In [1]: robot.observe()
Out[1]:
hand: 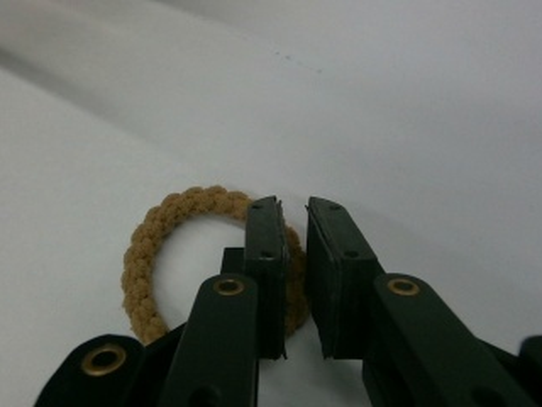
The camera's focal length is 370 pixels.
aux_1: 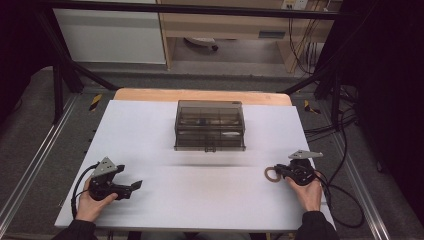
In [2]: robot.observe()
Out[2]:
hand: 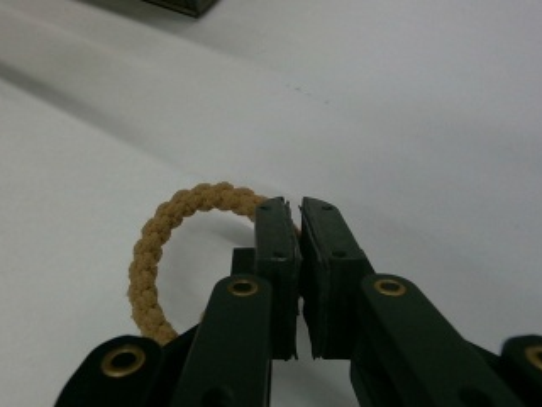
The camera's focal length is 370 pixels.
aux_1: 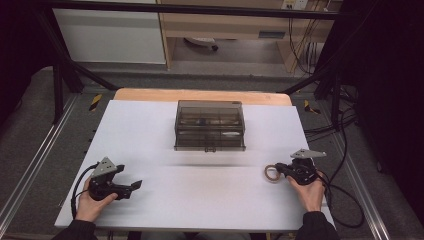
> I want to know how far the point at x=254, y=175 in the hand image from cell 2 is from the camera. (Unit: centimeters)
The camera is 14.9 cm from the point at x=254, y=175 in the hand image from cell 2.
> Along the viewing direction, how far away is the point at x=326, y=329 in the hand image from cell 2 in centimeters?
Roughly 7.8 cm from the viewpoint.
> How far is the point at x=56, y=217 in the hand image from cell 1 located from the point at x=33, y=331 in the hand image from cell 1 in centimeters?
Somewhere around 3.8 cm.
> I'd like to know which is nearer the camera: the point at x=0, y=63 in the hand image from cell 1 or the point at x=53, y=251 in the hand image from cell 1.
The point at x=53, y=251 in the hand image from cell 1 is in front.
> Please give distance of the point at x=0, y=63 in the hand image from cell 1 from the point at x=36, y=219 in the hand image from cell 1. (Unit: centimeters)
9.0 cm
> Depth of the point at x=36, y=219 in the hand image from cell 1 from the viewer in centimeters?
Somewhere near 12.6 cm.
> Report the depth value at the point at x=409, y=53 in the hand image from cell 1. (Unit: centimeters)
Roughly 15.0 cm.
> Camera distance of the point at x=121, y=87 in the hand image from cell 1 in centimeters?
That's 15.2 cm.
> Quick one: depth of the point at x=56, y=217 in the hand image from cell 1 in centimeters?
Somewhere near 12.6 cm.
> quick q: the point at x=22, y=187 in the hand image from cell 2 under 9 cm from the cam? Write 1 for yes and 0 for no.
0
